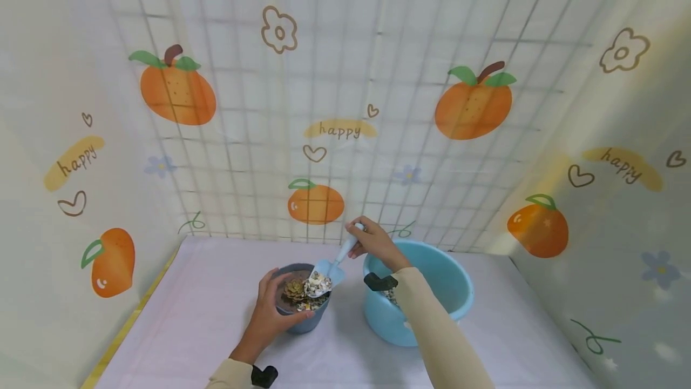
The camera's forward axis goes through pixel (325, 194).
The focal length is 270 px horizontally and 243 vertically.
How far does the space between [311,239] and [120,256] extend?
1.583ft

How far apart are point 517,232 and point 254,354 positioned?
756mm

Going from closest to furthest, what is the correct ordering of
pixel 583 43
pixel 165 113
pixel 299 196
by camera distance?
pixel 583 43 < pixel 165 113 < pixel 299 196

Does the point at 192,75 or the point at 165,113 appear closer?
the point at 192,75

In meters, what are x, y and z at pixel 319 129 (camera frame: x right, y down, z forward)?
(-0.013, -0.161, 0.593)

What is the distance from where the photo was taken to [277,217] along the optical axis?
0.777 metres

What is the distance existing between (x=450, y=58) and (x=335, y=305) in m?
0.621

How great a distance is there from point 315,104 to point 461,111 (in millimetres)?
301

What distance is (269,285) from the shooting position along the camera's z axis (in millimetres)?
551

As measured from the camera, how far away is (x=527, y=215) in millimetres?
724

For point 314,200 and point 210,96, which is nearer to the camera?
point 210,96

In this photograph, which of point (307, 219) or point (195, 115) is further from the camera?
point (307, 219)

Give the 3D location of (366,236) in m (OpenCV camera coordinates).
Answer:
(0.084, 0.091, 0.540)

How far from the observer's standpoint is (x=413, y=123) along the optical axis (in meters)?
0.575

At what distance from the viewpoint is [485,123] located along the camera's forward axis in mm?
568

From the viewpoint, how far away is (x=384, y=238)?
52.9 cm

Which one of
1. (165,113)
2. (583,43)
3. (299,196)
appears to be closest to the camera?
(583,43)

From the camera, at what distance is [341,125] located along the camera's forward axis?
1.920 ft

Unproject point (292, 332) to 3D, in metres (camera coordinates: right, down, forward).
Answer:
(-0.075, 0.345, 0.607)

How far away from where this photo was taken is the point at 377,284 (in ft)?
1.574

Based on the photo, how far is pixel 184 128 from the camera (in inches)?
24.14

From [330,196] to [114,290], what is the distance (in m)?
0.534

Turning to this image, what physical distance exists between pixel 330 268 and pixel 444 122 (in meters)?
0.421
